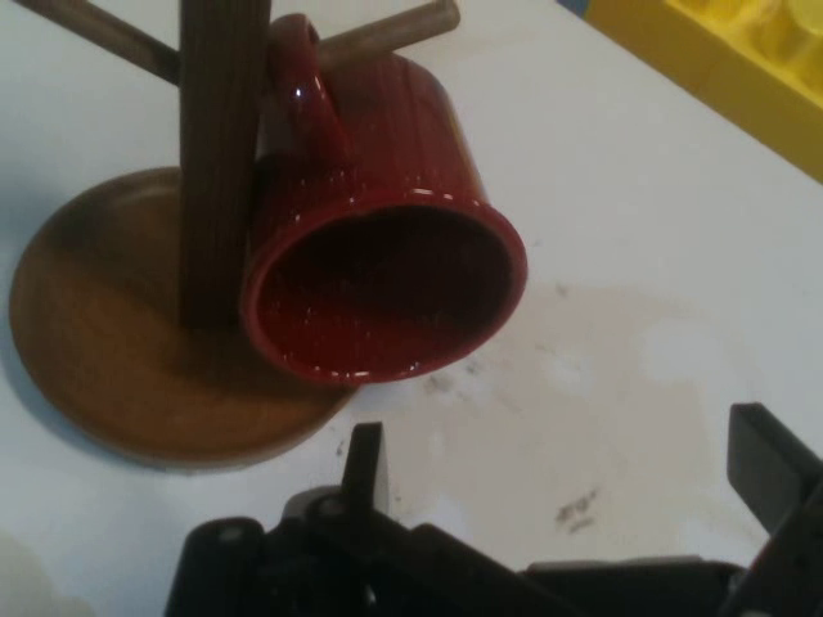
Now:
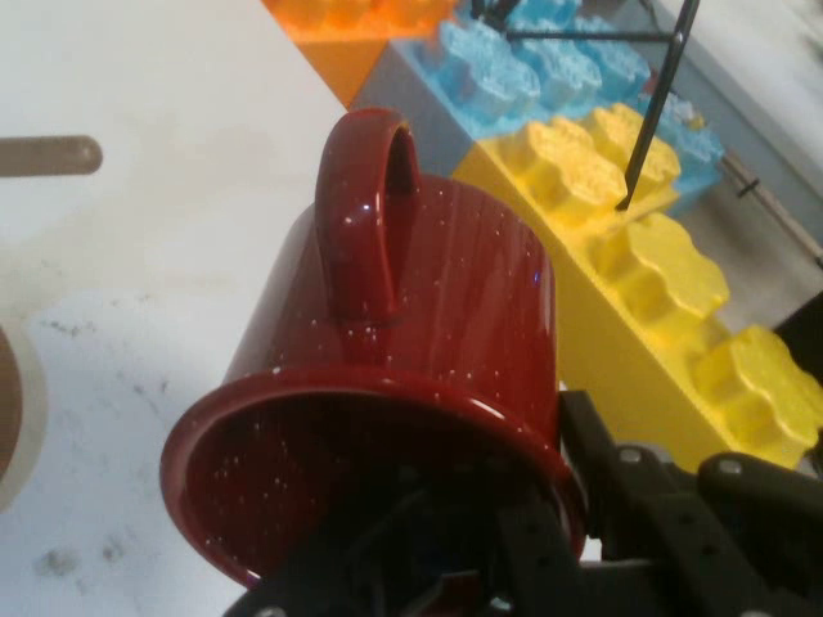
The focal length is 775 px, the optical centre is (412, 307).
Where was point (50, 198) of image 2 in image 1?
hidden
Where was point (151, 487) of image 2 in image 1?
hidden
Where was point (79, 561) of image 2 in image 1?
[451, 377]
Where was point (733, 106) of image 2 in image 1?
out of view
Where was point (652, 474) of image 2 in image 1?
on the gripper
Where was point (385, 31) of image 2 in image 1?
out of view
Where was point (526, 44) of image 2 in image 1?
out of view
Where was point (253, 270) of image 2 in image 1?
[482, 130]
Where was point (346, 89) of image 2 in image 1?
out of view
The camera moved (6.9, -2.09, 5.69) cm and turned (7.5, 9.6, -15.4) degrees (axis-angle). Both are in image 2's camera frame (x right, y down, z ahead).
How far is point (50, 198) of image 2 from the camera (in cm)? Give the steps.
In image 1: hidden, so can't triangulate
Depth by eye ≈ 38.7 cm
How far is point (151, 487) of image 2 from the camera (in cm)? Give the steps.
In image 1: hidden, so can't triangulate
Depth by eye ≈ 32.7 cm
